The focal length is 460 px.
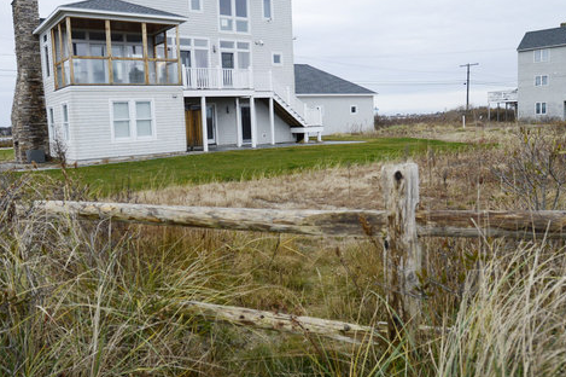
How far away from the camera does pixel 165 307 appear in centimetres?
279

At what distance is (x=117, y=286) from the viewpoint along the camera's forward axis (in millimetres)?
2968

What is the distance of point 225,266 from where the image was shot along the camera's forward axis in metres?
4.38

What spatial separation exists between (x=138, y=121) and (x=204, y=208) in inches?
650

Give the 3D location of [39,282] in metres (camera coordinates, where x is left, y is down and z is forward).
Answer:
(1.41, 0.54, 2.53)

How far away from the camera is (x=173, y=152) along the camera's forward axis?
19325mm

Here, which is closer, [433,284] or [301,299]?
[433,284]

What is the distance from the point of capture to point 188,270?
3.26 meters

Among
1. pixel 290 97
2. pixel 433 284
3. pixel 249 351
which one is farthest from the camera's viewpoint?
pixel 290 97

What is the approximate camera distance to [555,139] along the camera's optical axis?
504cm

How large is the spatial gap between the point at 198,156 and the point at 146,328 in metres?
15.1

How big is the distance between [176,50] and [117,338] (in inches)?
769

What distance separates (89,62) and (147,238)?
1503 centimetres

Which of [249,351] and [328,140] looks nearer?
[249,351]

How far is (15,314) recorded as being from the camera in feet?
7.56

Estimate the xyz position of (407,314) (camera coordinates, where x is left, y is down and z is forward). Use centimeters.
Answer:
(-68, 70, 265)

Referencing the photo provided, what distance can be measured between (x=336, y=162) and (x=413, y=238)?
10.6 metres

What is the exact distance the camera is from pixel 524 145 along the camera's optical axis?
5.43 meters

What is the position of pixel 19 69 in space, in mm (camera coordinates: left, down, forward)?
(12703, -5736, 20735)

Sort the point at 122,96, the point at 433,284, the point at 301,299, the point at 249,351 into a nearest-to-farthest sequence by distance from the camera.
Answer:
the point at 433,284
the point at 249,351
the point at 301,299
the point at 122,96

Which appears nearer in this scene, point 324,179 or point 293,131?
point 324,179

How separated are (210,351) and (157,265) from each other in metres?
1.06

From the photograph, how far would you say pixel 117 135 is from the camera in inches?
701
